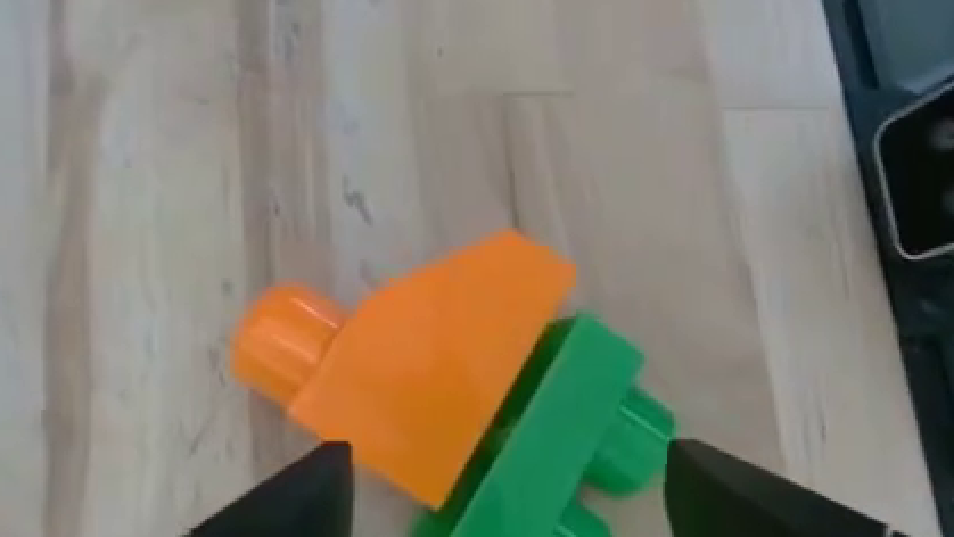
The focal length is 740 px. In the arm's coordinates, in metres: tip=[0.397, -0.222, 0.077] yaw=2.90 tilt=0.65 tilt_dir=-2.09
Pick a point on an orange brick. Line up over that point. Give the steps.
Orange brick: at (413, 365)
Going straight down, the gripper lands at: (443, 485)
Error right in the picture ≈ -0.007 m
Error up in the picture ≈ 0.024 m
Picture right, in the arm's axes = (cos(yaw), sin(yaw)) = (cos(2.90), sin(2.90)) = (-0.971, 0.239)
Picture up, in the arm's axes = (-sin(yaw), cos(yaw)) = (-0.239, -0.971)
Move = error right × picture right + error up × picture up = -0.007 × (-0.971, 0.239) + 0.024 × (-0.239, -0.971) = (0.001, -0.025) m
Target = tip + move = (0.397, -0.222) + (0.001, -0.025) = (0.398, -0.247) m
Length of the move = √(0.001² + (-0.025)²) = 0.025 m
Lined up before the move (within 0.02 m)? 0.025 ≥ 0.02, so no
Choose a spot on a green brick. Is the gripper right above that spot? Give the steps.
Green brick: at (549, 465)
Going straight down, the gripper lands at: (443, 485)
Error right in the picture ≈ 0.023 m
Error up in the picture ≈ 0.004 m
Picture right, in the arm's axes = (cos(yaw), sin(yaw)) = (cos(2.90), sin(2.90)) = (-0.971, 0.239)
Picture up, in the arm's axes = (-sin(yaw), cos(yaw)) = (-0.239, -0.971)
Move = error right × picture right + error up × picture up = 0.023 × (-0.971, 0.239) + 0.004 × (-0.239, -0.971) = (-0.023, 0.002) m
Target = tip + move = (0.397, -0.222) + (-0.023, 0.002) = (0.374, -0.220) m
Length of the move = √((-0.023)² + 0.002²) = 0.023 m
Lined up (within 0.02 m)? 0.023 ≥ 0.02, so no
